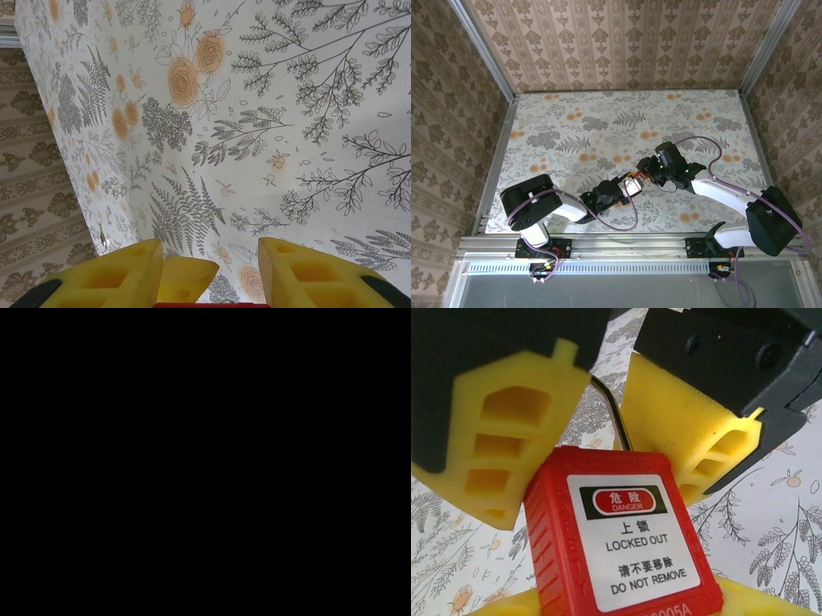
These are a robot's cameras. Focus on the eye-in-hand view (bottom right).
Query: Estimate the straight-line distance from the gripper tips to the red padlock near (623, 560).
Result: approximately 1.3 in
